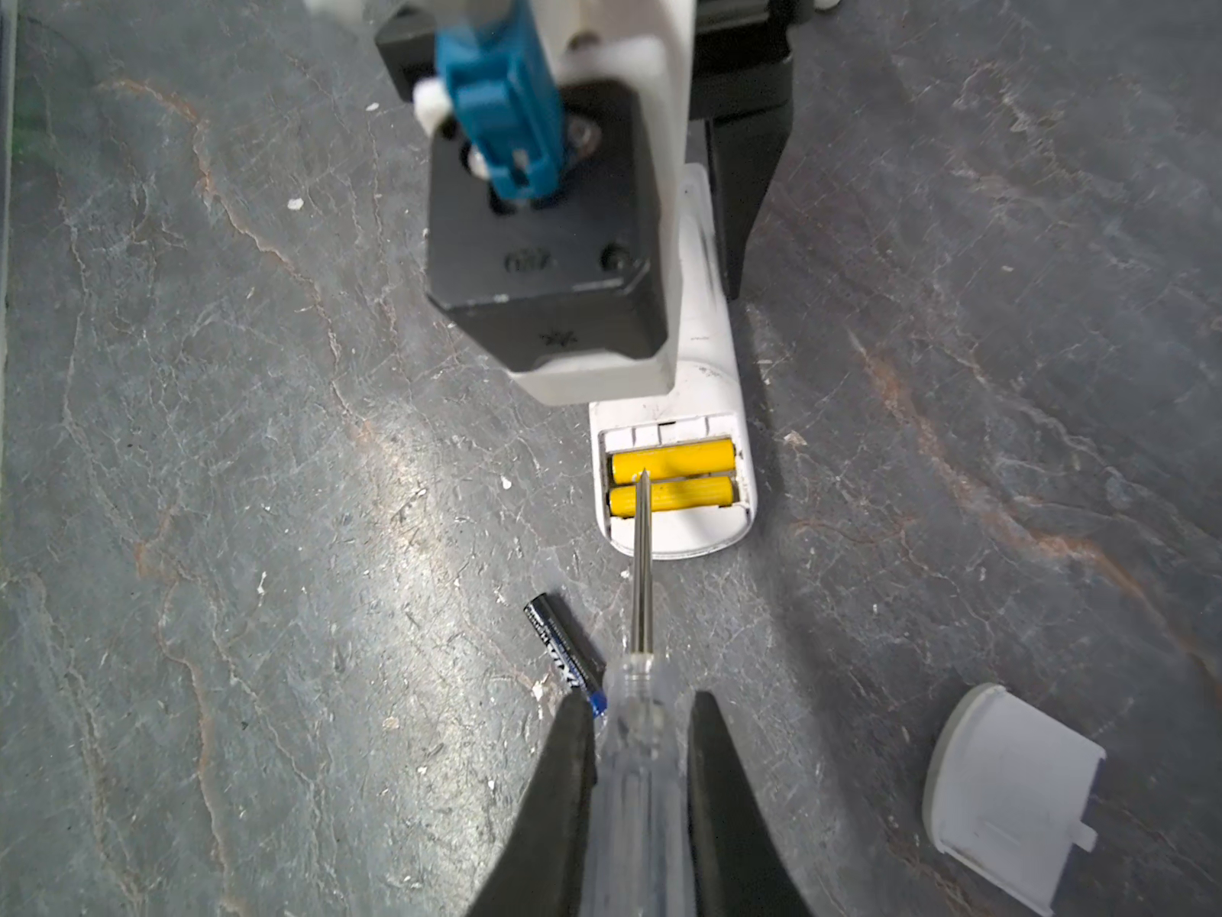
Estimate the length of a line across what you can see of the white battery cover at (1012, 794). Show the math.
Actual span ≈ 5.0 cm
Endpoints: (968, 867), (1058, 721)
Span in the image = √((1058 - 968)² + (867 - 721)²) = 172 px
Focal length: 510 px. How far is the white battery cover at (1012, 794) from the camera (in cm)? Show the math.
Distance = focal length · actual span / span in the image = 510 · 5.0 / 172 = 14.8 cm
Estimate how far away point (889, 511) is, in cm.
18.4
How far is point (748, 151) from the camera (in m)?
0.14
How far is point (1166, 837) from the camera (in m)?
0.15
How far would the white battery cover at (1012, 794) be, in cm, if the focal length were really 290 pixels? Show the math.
Distance = focal length · actual span / span in the image = 290 · 5.0 / 172 = 8.4 cm
